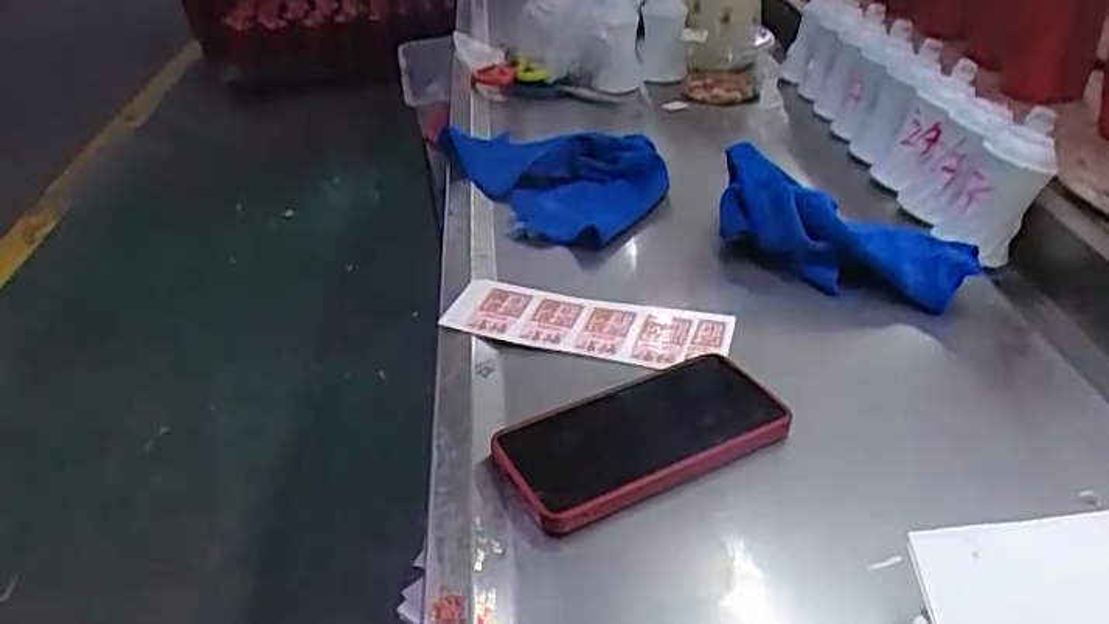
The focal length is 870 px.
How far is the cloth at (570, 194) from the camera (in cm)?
82.6
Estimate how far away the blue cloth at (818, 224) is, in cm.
69.6
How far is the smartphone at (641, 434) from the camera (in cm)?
51.2
